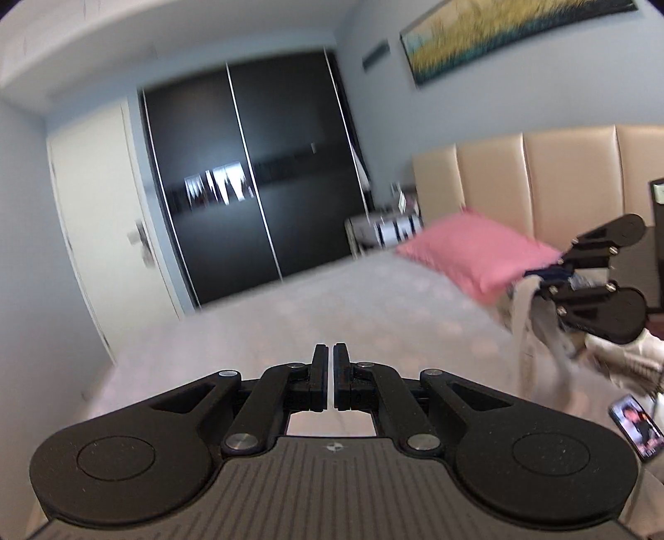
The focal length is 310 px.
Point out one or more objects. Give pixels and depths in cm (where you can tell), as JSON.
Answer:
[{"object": "beige padded headboard", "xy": [573, 183], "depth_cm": 88.7}, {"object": "pink pillow", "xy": [477, 254], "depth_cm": 106.8}, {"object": "phone", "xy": [637, 432]}, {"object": "white door", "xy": [100, 233], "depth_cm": 198.4}, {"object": "bed", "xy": [332, 324], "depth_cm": 107.0}, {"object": "black sliding wardrobe", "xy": [253, 183], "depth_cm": 238.2}]

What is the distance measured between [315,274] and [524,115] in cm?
135.3

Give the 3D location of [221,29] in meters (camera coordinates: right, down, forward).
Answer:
(-0.879, -1.919, 1.697)

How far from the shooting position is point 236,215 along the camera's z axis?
7.833ft

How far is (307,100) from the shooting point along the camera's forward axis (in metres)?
2.375

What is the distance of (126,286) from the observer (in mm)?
2138

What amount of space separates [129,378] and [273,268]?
1687mm

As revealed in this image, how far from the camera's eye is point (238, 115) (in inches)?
87.32

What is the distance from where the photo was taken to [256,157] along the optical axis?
7.696ft

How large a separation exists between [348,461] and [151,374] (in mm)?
1180

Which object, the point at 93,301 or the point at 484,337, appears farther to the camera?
the point at 93,301

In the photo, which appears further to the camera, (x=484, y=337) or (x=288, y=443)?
(x=484, y=337)

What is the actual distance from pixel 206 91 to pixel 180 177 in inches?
30.53

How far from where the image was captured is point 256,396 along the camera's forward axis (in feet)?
0.265

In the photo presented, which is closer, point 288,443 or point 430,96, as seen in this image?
point 288,443

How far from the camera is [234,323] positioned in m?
1.283

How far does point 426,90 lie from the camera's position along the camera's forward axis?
1588mm

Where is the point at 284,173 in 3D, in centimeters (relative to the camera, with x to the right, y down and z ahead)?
(-42.0, -86.6, 244.5)
